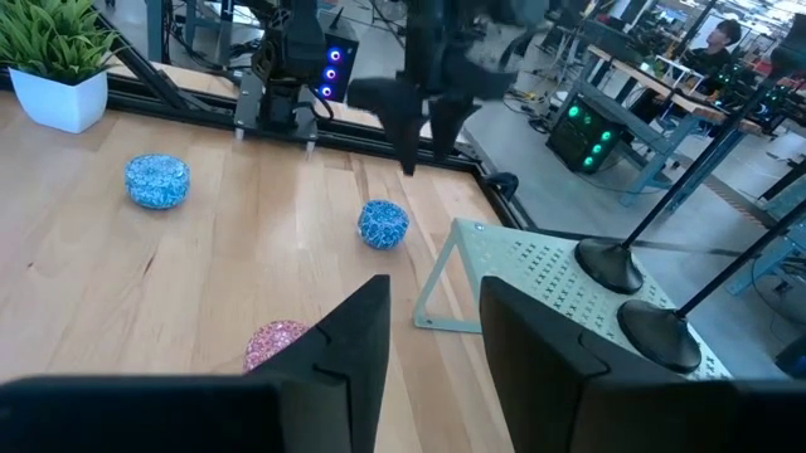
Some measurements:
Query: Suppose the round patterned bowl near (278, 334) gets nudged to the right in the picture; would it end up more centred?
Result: yes
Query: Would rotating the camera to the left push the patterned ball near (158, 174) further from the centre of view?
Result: no
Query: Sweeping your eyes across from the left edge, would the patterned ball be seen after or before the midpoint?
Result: before
